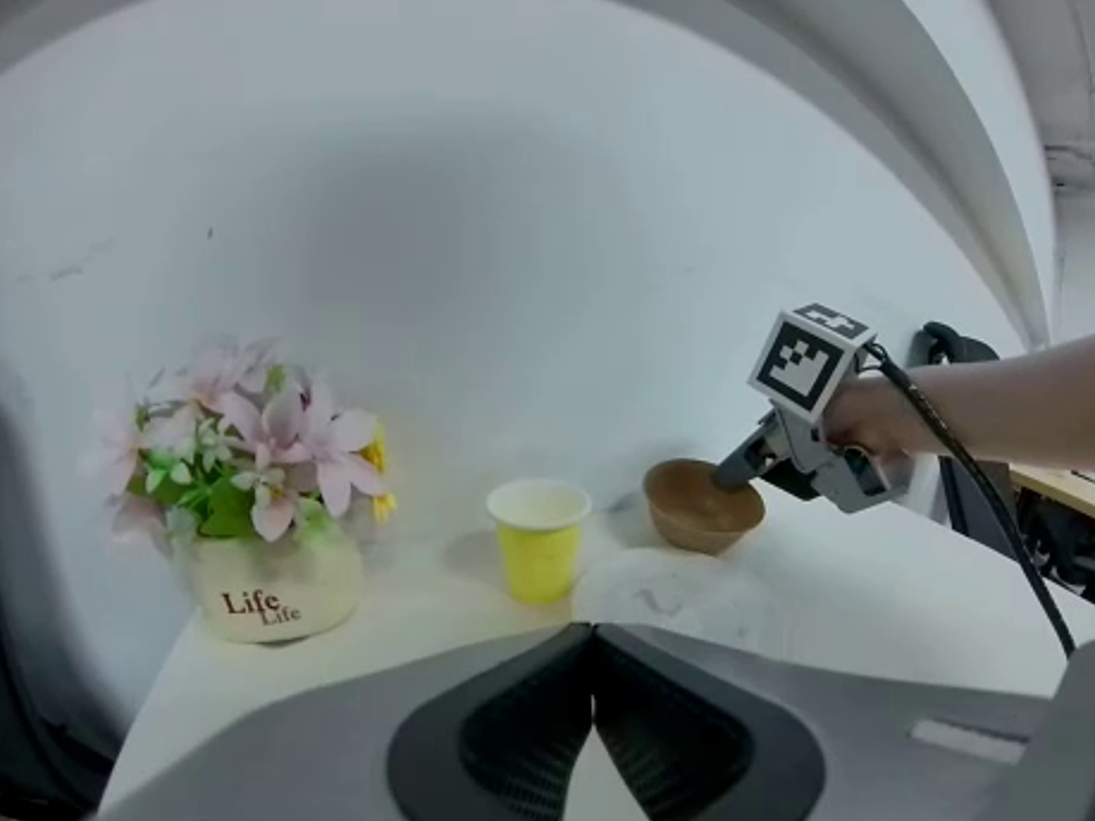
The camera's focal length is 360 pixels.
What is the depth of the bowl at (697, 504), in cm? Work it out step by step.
Physical size ≈ 11.6 cm
Edges: (645, 489), (756, 526)
Size in the image = √((756 - 645)² + (526 - 489)²) = 117 px
Distance from the camera = focal length · physical size / size in the image = 360 · 11.6 / 117 = 35.7 cm
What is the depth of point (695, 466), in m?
0.375
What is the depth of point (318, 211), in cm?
21.3
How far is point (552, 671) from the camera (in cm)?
8.2
